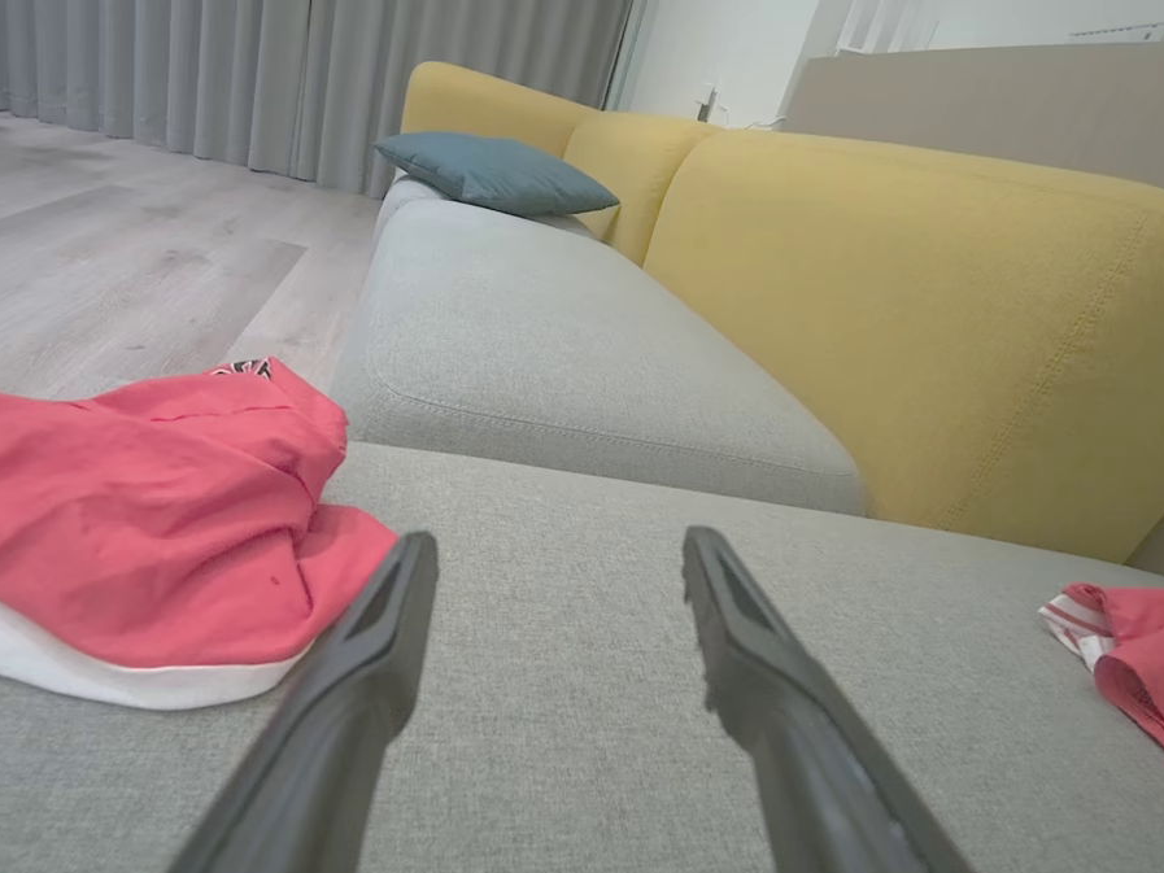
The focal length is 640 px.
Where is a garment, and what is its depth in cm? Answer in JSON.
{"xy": [91, 546], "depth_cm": 19.7}
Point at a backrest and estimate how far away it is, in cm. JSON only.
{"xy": [1014, 315], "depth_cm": 60.1}
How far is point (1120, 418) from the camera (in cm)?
59.4
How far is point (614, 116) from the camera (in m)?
2.140
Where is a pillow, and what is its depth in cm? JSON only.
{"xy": [495, 173], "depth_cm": 150.3}
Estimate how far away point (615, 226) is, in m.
1.745
